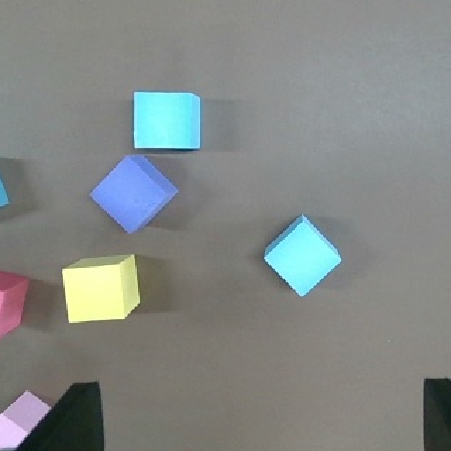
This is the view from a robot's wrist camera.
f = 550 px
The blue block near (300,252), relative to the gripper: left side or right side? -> right
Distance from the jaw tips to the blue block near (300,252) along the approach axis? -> 16.6 in
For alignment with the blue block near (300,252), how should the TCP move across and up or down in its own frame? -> right by 0.6 in and down by 2.2 in
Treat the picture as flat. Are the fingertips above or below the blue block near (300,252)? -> below
